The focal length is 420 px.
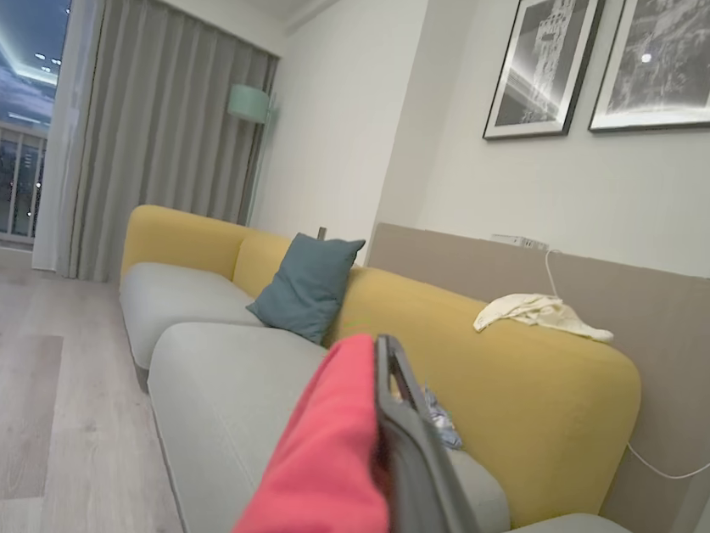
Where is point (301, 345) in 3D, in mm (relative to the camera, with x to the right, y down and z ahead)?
(-179, 272, 1432)

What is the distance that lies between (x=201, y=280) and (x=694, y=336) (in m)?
2.000

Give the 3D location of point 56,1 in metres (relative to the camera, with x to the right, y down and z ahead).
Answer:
(-2.076, -1.846, 2.989)

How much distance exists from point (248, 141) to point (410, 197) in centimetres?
191.8

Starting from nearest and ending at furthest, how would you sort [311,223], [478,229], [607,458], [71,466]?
[607,458] → [71,466] → [478,229] → [311,223]

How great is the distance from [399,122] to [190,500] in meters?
1.780

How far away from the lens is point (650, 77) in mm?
1431

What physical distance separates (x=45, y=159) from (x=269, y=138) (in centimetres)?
155.8

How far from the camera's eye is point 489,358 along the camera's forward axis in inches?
40.24

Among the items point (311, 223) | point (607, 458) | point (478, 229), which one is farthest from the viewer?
point (311, 223)

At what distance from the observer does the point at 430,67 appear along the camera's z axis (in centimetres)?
210.1

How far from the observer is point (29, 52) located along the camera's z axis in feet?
9.727

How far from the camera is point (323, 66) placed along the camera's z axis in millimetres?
2851

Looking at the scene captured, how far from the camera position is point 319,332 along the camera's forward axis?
152.7 centimetres

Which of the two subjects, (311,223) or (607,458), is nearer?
(607,458)

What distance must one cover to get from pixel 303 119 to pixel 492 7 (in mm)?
1411

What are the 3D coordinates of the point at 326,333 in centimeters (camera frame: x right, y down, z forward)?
(-10.6, 25.3, 157.8)

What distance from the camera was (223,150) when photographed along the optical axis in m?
3.473

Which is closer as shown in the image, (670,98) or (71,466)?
(71,466)

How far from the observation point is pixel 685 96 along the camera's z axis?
1.327 metres

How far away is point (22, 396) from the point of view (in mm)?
1398

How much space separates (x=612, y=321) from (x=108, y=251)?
324.2 cm
